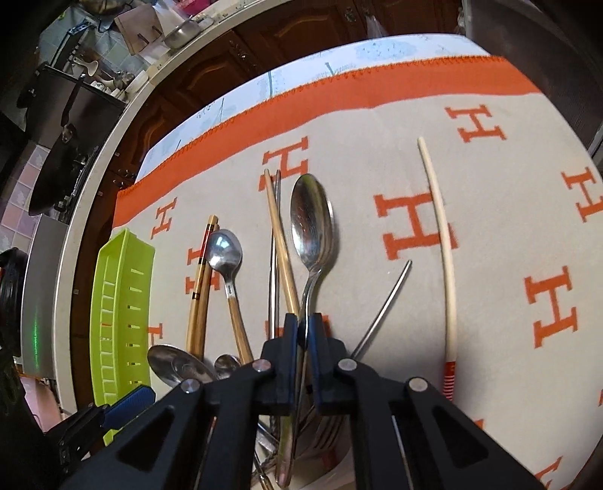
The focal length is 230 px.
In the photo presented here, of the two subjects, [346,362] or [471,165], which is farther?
[471,165]

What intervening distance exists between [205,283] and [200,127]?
0.906 feet

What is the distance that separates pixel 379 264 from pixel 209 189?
18.5 centimetres

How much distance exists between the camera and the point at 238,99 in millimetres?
282

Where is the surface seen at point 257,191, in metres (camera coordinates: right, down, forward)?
(-0.039, -0.058, 0.189)

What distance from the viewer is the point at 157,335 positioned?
0.655 ft

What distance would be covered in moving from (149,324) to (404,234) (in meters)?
0.263

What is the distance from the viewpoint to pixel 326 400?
65mm

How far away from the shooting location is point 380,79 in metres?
0.175

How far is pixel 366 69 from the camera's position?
187mm

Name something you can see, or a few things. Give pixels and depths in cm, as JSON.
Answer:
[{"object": "wooden-handled teaspoon", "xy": [225, 252], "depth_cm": 17.3}, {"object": "metal chopstick", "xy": [273, 264], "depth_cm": 16.2}, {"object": "large steel spoon", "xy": [311, 222], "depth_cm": 13.7}, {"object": "thin metal rod", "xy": [384, 301], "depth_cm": 12.5}, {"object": "cream chopstick", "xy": [443, 241], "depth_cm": 11.6}, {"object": "pale wooden chopstick", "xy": [280, 241], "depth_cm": 16.3}]

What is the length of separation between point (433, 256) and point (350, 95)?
17.4 centimetres

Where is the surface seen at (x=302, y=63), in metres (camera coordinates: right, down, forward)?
(0.000, -0.291, 0.250)

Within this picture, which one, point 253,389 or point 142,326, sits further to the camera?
point 142,326

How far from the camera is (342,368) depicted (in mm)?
76

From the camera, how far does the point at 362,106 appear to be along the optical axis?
17.3cm

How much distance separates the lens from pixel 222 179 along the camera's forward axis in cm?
21.6
